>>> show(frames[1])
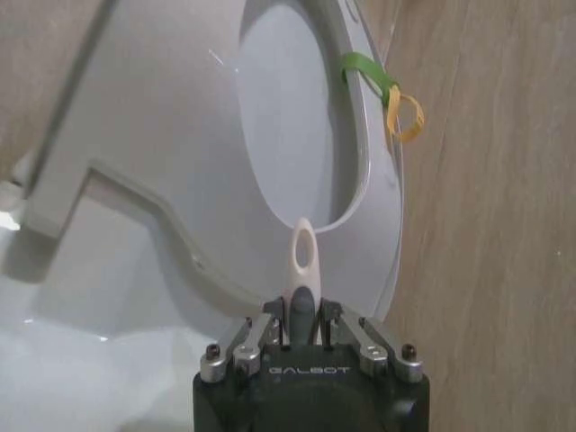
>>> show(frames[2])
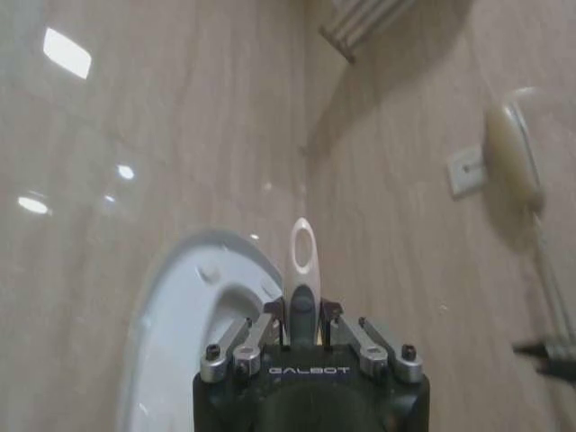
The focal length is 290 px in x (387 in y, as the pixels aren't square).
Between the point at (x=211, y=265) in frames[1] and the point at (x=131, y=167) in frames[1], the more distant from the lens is the point at (x=211, y=265) in frames[1].
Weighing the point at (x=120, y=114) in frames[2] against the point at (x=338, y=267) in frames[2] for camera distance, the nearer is the point at (x=120, y=114) in frames[2].
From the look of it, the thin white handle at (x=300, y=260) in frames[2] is nineteen centimetres from the camera.
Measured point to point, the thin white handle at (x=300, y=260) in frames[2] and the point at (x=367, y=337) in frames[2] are six centimetres apart.
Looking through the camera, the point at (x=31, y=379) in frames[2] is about fifty-three centimetres away.
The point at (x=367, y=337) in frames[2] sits fifteen centimetres from the camera.
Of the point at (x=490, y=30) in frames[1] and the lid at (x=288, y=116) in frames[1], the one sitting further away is the point at (x=490, y=30) in frames[1].
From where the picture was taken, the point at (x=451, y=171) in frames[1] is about seventy-one centimetres away.
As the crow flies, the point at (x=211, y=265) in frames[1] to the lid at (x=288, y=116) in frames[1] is twenty centimetres.
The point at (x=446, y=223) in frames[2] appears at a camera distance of seventy-nine centimetres.
